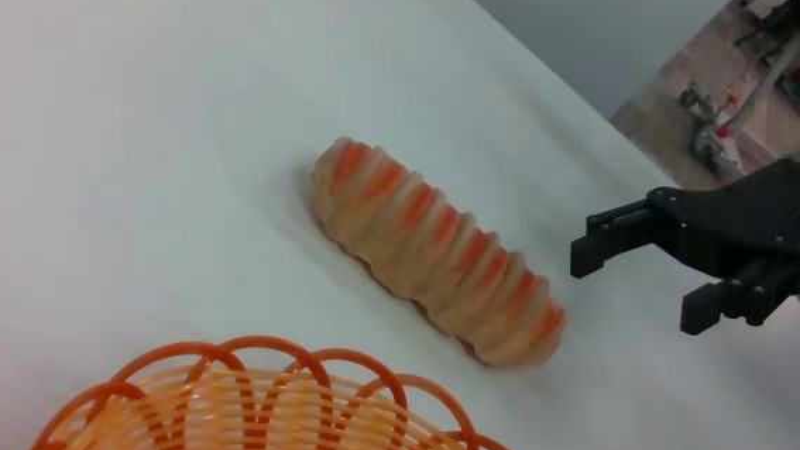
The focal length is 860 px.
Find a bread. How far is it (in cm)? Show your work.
Location: (440, 254)
Endpoints: (315, 164), (554, 350)
Span in pixels = √((554 - 315)² + (350 - 164)²) = 303 px
Physical span ≈ 13.6 cm
Depth = focal length · physical span / span in pixels = 860 · 13.6 / 303 = 38.6 cm
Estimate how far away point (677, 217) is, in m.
0.415
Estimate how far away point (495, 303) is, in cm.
37.8
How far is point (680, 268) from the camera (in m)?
0.620
